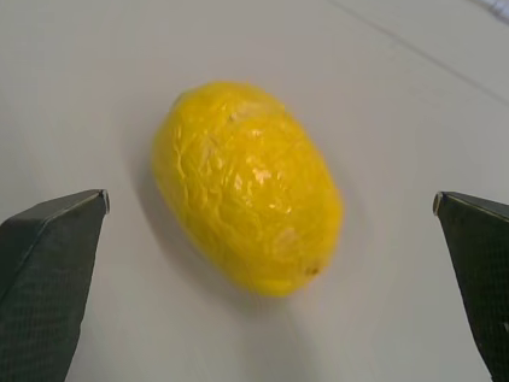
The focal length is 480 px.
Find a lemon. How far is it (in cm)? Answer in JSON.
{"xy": [244, 181], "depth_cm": 13.7}
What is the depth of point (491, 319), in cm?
8.0
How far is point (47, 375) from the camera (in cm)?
7.1
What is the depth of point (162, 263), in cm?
16.8
